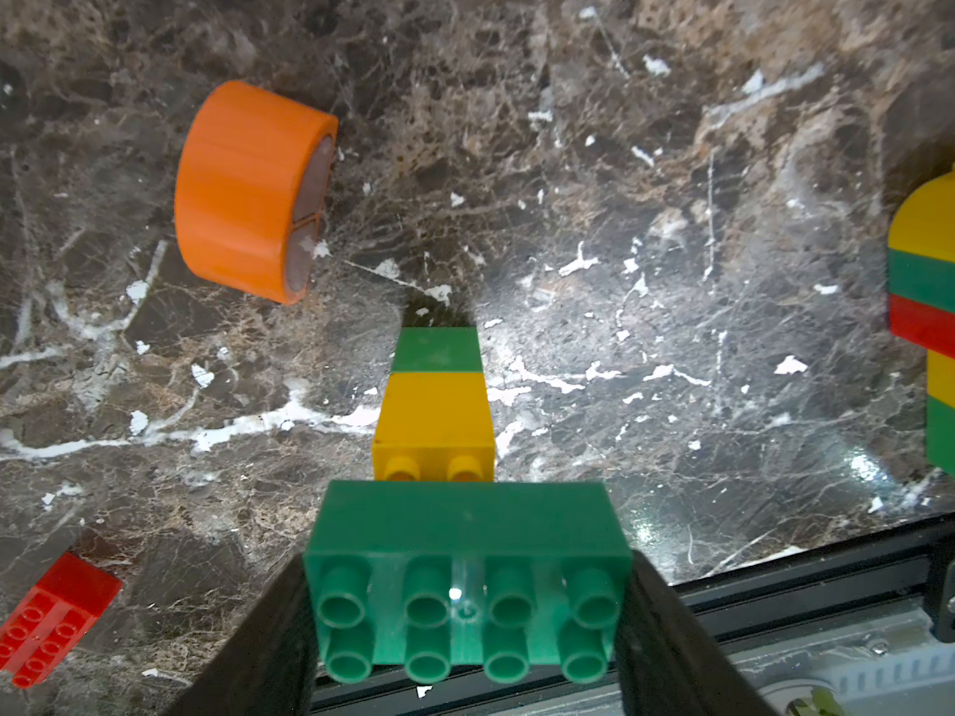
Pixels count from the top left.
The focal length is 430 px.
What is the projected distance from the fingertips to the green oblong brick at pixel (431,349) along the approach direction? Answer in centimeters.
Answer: 7.6 cm
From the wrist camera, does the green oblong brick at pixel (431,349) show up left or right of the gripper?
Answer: left
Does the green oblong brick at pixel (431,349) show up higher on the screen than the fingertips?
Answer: yes
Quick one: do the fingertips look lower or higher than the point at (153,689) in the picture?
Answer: higher
